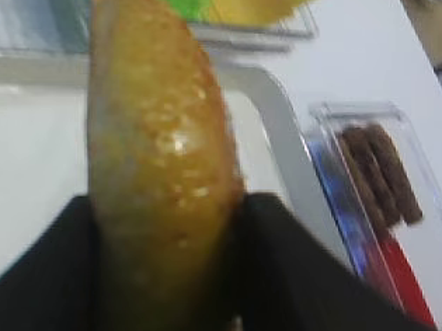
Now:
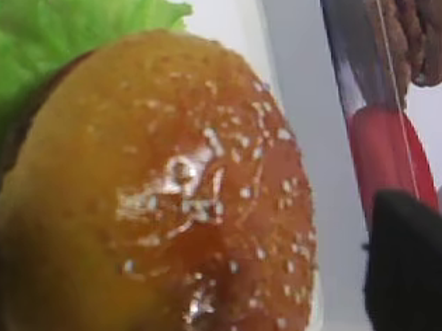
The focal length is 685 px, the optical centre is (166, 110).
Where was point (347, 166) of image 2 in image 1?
hidden
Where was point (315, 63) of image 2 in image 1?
[321, 215]
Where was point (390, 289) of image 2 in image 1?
on the gripper
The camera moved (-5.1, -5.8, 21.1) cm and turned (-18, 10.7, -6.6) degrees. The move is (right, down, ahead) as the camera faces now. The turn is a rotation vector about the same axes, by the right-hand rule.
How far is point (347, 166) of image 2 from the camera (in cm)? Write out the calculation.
Match in image 1: hidden, so can't triangulate
Depth ≈ 31.6 cm
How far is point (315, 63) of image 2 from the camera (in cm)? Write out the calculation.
Match in image 1: (321, 215)
Lens distortion: small
With the camera's turn undone = (321, 215) rotated by (18, -10.7, 6.6) degrees = (189, 7)
Disparity in x = 189 − 315 = -126 px
Pixels from centre = 189 − 166 = 23 px
Depth = (focal length × move right − pixels from centre × move ahead) ÷ disparity = (685 × (-5.1) − 23 × 21.1) ÷ (-126) = (-3493.5 − 485.3) ÷ (-126) = -3978.8 ÷ (-126) = 31.6 cm
